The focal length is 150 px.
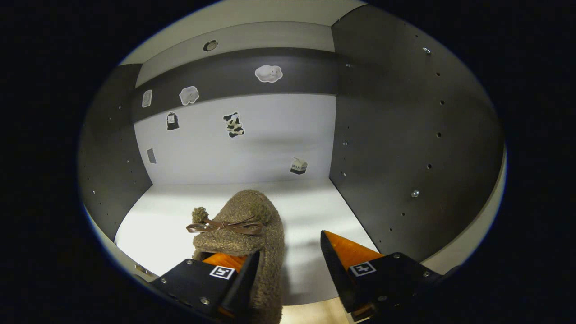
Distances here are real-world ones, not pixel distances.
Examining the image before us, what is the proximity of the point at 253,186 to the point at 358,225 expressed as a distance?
9.32 inches

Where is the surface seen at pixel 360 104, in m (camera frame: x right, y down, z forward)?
(0.107, -0.099, 0.180)

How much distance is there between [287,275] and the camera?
0.122m

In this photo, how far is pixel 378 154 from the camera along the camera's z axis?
156mm

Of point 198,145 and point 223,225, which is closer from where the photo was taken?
point 223,225

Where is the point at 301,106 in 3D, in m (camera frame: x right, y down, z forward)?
(0.027, -0.120, 0.258)

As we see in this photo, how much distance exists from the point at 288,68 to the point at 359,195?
0.280 meters

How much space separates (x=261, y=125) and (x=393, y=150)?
0.740ft

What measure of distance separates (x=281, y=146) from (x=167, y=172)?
1.000 ft

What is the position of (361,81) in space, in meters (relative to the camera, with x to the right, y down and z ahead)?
(0.106, -0.134, 0.160)

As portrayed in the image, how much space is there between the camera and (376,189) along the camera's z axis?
162 millimetres

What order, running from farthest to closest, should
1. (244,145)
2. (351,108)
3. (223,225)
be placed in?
(244,145) > (351,108) > (223,225)

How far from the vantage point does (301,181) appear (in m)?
0.337

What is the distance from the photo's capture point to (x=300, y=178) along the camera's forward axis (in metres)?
0.343

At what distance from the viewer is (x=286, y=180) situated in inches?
13.42

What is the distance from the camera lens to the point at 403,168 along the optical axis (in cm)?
11.3

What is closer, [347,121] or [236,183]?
[347,121]

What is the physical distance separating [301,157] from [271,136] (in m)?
0.083

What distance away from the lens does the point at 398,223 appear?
11.0 cm

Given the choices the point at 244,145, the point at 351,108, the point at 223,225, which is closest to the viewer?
the point at 223,225

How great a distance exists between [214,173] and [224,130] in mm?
119

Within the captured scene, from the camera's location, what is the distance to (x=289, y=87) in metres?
0.235

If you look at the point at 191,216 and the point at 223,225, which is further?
the point at 191,216
